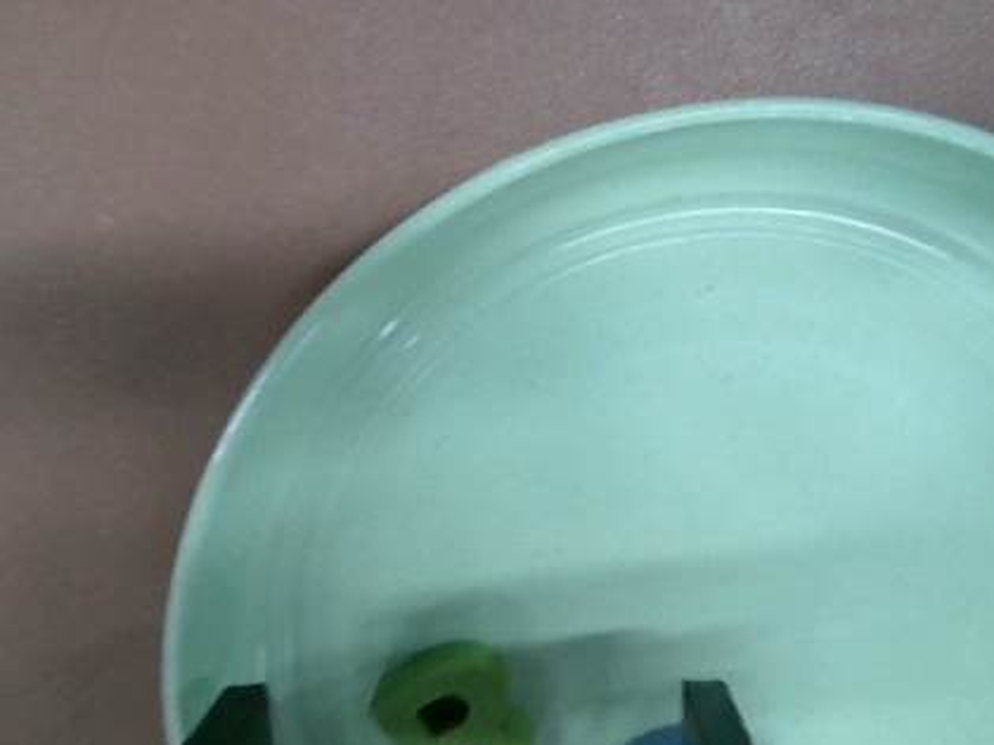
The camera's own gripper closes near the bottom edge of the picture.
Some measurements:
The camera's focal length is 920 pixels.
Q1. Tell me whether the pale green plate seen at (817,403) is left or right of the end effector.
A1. right

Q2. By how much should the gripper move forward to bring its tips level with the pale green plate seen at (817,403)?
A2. 0.9 centimetres

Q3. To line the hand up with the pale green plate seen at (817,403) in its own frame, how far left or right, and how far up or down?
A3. 6.2 centimetres to the right, then 5.5 centimetres up

